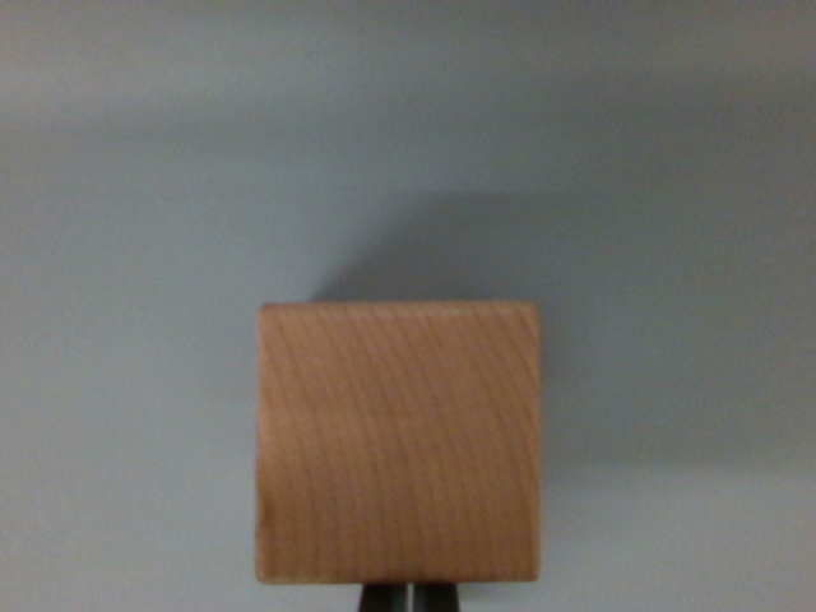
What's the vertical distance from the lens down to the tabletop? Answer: It's 16.2 cm up.
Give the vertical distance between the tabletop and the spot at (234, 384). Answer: It's 0.0 cm up.
